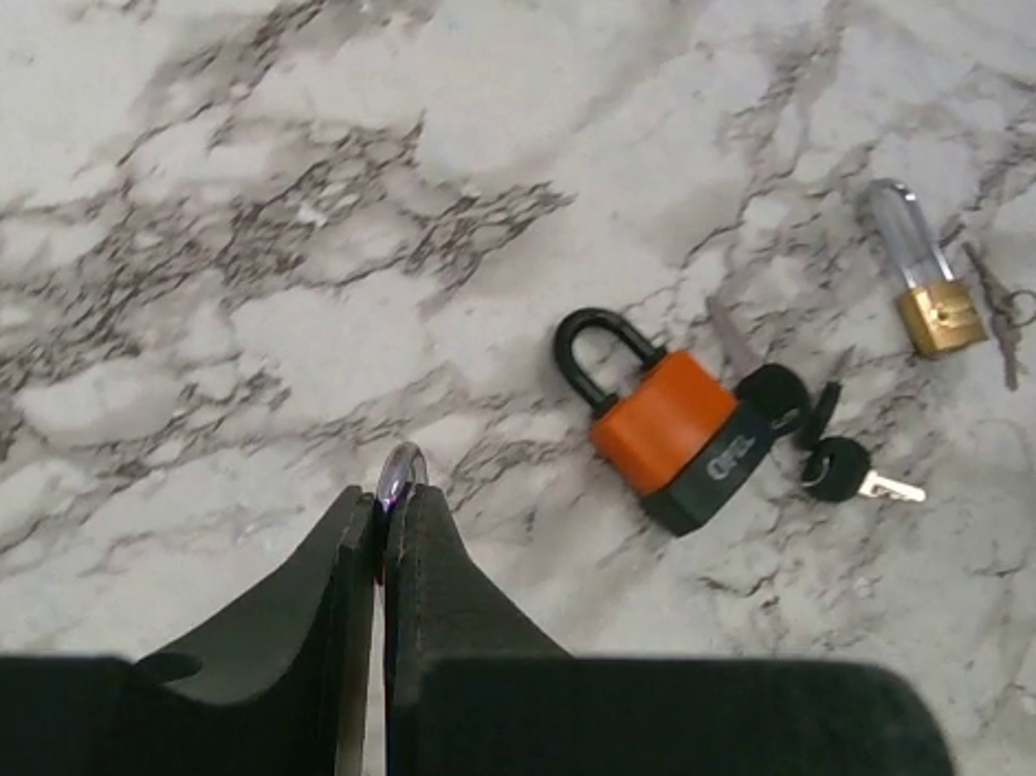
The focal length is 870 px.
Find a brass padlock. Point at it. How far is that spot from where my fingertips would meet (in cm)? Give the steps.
Where the fingertips would meet: at (386, 506), depth ≈ 14.9 cm
Brass padlock: at (935, 308), depth ≈ 32.0 cm
Forward = object depth − fingertip depth = 32.0 − 14.9 = 17.1 cm
Right of the fingertips ≈ 19.7 cm
Down from the fingertips ≈ -5.2 cm
Total distance = √(forward² + right² + down²) = √(17.1² + 19.7² + (-5.2)²) = 26.6 cm
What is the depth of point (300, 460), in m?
0.237
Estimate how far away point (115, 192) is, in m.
0.245
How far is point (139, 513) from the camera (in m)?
0.220
